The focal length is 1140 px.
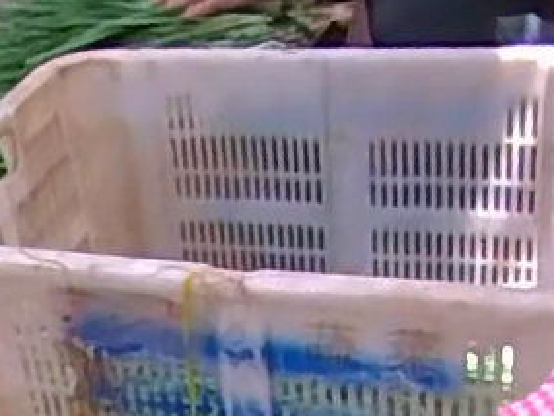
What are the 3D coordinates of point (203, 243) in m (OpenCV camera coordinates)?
(-0.085, 0.041, 1.304)

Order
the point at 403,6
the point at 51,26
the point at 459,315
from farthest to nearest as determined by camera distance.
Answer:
the point at 51,26 > the point at 403,6 > the point at 459,315

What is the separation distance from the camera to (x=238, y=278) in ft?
2.699

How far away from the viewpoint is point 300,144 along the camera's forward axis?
1220 mm

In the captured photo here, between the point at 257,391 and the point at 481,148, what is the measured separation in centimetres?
41.6

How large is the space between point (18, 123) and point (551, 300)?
589 mm

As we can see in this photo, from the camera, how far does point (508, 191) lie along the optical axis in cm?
118.8

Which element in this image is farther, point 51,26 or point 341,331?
point 51,26

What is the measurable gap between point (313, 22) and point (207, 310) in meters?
0.635

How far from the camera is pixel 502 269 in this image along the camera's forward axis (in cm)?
121.9

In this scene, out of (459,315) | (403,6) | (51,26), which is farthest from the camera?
(51,26)

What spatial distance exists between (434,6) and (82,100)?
0.378 meters

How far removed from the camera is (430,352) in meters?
0.827

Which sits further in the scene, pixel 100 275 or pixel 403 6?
pixel 403 6

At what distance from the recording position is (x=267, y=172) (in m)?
1.247

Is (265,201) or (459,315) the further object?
(265,201)

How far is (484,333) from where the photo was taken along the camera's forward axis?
0.801 m

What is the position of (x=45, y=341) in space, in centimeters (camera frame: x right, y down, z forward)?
(-18.9, 10.9, 91.8)

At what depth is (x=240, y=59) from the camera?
1.189 meters

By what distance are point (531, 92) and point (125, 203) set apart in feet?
1.481

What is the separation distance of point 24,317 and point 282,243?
431mm

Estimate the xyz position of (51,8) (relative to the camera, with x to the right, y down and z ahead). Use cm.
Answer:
(-27.6, -24.4, 139.0)

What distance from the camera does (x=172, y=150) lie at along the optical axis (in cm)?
124.3
